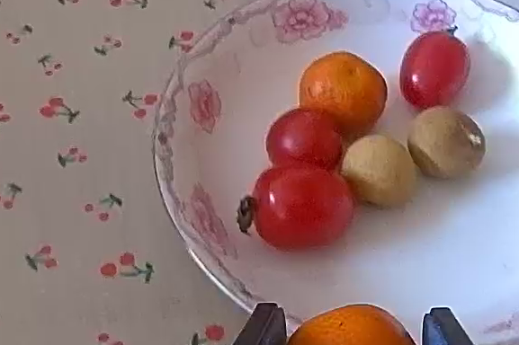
A card covers exactly one half of the image, right or left. Which half must it be if the small orange at (343, 85) is showing? Left.
If the red tomato at (438, 61) drifted to the right in the image, would it gain clearance from the small orange at (343, 85)? Yes.
